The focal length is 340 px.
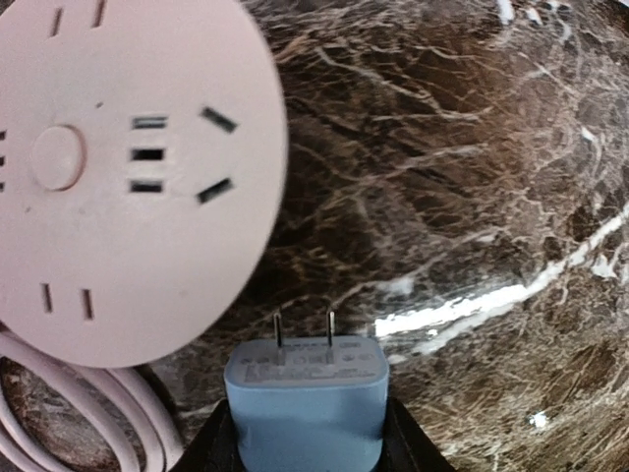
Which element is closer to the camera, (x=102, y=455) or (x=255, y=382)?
(x=255, y=382)

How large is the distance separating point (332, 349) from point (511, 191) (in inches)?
2.95

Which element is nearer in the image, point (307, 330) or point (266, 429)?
point (266, 429)

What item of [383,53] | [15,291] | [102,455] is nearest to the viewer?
[15,291]

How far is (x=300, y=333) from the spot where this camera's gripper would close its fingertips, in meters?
0.03

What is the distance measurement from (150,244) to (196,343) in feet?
0.16

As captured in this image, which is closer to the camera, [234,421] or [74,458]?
[234,421]

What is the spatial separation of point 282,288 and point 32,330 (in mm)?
71

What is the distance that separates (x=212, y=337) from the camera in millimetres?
98

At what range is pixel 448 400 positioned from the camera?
0.11 metres

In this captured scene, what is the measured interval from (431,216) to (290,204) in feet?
0.14

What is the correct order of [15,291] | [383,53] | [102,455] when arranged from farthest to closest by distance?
[102,455] > [383,53] > [15,291]

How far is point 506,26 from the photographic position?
8.5 cm

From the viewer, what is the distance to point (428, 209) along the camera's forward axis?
94 millimetres

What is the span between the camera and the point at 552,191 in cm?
9.5

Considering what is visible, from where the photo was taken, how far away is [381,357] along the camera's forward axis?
0.09 metres

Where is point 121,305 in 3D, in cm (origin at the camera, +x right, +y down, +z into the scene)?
(-4.0, 1.5, 6.5)

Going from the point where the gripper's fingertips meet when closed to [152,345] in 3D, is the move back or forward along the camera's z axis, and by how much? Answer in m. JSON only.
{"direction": "back", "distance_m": 0.026}

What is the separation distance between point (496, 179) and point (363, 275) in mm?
52

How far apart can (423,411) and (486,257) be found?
2.36 inches

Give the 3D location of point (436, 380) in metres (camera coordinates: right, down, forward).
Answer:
(0.046, 0.050, 0.105)

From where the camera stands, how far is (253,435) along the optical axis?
7.5 centimetres

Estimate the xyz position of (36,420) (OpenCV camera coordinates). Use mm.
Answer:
(-121, 82, 102)

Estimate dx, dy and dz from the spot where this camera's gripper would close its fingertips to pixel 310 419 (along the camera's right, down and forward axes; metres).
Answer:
(-0.002, -0.010, -0.018)

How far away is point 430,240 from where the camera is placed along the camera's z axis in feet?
0.31

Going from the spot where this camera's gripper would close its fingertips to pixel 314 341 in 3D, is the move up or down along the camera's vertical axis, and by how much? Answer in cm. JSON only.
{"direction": "up", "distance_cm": 2.4}

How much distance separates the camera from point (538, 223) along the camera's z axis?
97mm
